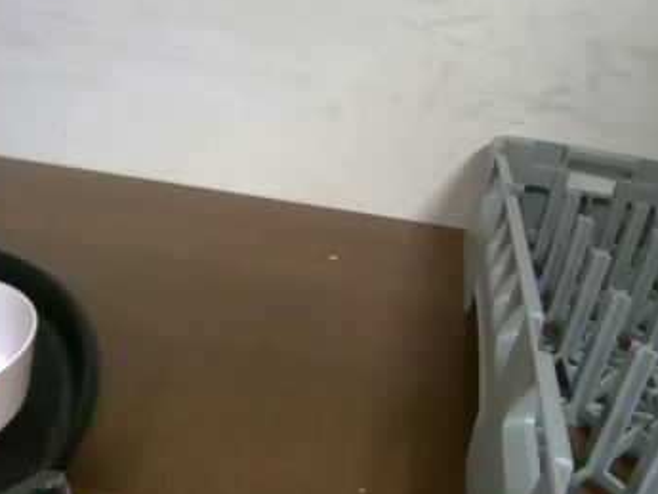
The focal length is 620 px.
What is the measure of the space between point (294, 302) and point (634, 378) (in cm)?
24.8

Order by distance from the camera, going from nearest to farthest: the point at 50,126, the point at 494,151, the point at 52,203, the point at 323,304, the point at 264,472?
the point at 264,472
the point at 323,304
the point at 494,151
the point at 52,203
the point at 50,126

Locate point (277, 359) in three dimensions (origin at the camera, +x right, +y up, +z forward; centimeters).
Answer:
(-3.3, -7.4, 40.3)

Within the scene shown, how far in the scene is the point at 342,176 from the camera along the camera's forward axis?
2.009 ft

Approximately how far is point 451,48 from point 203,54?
0.225 metres

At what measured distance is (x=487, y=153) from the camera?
1.904 feet

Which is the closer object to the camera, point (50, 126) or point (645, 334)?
point (645, 334)

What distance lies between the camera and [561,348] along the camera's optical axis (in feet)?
1.343

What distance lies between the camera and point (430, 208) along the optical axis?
0.612 meters

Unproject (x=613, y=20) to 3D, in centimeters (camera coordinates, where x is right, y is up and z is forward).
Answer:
(24.0, 19.1, 51.6)

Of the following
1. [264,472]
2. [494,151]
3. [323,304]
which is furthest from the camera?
[494,151]

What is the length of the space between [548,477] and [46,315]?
0.321 m

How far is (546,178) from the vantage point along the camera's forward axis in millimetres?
538

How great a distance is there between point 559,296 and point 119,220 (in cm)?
38.3

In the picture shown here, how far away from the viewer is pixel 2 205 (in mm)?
562

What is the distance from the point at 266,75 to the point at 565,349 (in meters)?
0.360

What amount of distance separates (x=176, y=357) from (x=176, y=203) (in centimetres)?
24.0

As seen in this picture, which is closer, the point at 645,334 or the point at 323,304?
the point at 645,334

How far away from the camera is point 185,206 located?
0.599 m

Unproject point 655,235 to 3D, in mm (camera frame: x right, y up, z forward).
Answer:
(240, 8, 440)

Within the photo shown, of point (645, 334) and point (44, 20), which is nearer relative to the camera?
point (645, 334)

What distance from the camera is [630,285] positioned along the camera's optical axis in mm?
460

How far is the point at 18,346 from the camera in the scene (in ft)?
1.051
